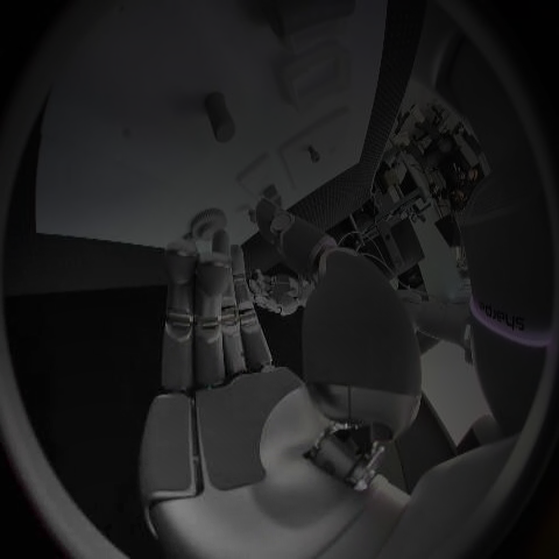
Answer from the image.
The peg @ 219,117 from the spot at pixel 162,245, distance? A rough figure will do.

21 cm

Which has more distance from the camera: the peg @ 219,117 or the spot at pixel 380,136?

The spot at pixel 380,136

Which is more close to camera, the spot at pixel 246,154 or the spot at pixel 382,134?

The spot at pixel 246,154

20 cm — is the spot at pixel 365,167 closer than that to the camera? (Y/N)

N

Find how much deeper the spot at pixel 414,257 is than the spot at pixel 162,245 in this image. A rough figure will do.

78 cm

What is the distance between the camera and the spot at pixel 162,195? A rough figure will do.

15 cm

